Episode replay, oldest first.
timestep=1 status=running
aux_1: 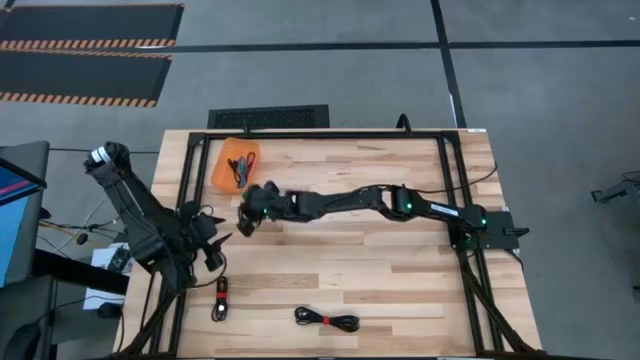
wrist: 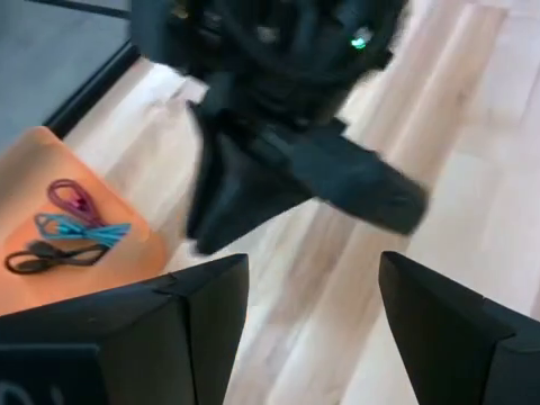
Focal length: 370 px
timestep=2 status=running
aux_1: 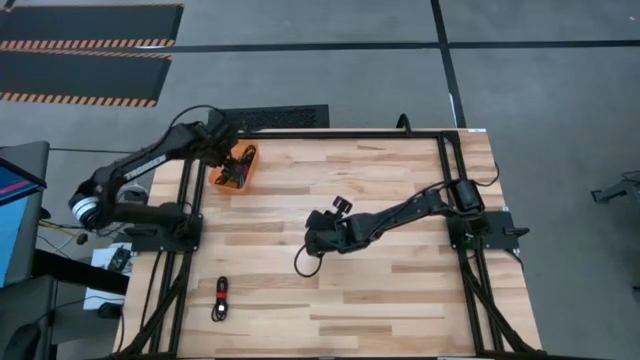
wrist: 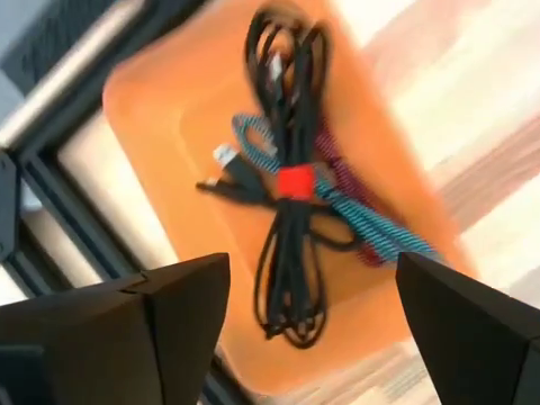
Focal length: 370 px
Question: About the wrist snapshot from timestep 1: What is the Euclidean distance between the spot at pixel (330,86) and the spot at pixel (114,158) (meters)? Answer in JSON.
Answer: {"estimate_m": 0.310}

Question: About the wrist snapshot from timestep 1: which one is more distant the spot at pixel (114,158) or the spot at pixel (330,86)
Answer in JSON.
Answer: {"estimate": "spot at pixel (114,158)"}

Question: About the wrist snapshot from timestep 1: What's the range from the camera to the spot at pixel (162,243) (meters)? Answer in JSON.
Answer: {"estimate_m": 0.327}

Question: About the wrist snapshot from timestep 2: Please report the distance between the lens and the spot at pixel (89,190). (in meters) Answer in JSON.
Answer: {"estimate_m": 0.269}

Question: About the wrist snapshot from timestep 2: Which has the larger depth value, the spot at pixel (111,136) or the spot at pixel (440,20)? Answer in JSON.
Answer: {"estimate": "spot at pixel (111,136)"}

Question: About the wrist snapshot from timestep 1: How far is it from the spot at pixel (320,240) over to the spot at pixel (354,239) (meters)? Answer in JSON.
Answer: {"estimate_m": 0.028}

